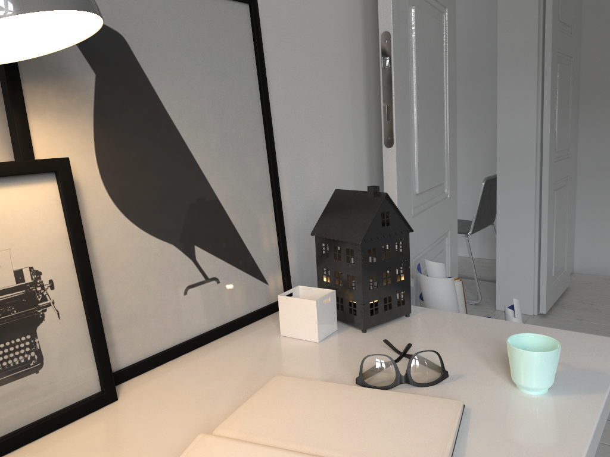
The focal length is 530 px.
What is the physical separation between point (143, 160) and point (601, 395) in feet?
2.34

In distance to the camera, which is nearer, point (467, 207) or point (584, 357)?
point (584, 357)

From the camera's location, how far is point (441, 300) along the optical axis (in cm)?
133

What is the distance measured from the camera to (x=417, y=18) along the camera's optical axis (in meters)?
1.40

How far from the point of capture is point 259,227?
1.02 meters

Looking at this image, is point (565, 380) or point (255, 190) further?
point (255, 190)

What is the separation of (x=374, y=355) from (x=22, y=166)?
1.67ft

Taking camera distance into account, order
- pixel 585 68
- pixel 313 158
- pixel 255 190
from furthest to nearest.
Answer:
pixel 585 68
pixel 313 158
pixel 255 190

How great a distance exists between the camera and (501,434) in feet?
1.94

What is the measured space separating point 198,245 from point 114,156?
209 mm

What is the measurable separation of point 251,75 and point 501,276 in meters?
2.58

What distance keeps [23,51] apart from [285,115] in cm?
65

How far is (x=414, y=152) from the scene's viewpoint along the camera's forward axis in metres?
1.44

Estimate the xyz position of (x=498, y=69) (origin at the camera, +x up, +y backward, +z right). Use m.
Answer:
(0.89, -2.98, 1.09)

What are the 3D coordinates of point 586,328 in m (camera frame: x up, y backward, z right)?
(-0.55, -2.87, 1.53)

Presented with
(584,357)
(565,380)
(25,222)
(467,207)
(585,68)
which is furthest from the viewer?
(467,207)

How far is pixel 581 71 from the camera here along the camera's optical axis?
3.72 m

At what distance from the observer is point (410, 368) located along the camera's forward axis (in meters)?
0.71

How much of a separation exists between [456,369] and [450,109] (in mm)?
1187

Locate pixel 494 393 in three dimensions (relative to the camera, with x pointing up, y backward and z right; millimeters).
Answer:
(-216, -683, 245)

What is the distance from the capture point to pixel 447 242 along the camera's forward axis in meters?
1.79

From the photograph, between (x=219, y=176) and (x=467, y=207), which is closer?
(x=219, y=176)

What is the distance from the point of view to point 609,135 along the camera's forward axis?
369 cm
